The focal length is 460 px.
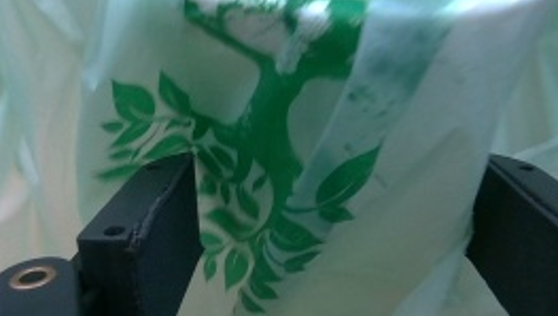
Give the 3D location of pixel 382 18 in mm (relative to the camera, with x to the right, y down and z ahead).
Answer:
(15, -20, 67)

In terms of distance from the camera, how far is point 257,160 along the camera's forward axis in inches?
3.46

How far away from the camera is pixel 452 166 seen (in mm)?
83

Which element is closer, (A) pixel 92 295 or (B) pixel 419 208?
(A) pixel 92 295

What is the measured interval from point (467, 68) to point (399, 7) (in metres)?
0.015

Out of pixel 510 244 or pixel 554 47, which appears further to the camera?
pixel 554 47

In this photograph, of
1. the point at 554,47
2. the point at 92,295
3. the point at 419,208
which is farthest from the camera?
the point at 554,47

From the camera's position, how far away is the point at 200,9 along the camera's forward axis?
76 millimetres

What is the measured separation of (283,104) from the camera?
3.12 inches

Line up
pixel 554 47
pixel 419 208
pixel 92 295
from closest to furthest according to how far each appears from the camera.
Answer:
pixel 92 295 → pixel 419 208 → pixel 554 47

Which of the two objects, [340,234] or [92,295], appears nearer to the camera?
[92,295]

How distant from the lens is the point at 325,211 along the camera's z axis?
85 mm

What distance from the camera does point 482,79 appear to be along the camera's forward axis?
7.4 cm

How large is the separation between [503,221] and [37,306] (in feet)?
0.253

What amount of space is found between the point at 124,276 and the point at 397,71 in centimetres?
5.1

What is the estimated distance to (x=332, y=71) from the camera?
72 mm

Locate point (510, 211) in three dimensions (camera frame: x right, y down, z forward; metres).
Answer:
(0.042, 0.010, 0.081)

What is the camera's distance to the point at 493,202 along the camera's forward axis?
0.286 ft

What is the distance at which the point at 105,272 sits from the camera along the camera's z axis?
0.223ft

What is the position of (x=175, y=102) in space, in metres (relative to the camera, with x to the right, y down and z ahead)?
(-0.020, -0.010, 0.090)

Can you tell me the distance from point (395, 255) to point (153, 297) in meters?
0.048

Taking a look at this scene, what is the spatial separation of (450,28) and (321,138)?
2.6 cm
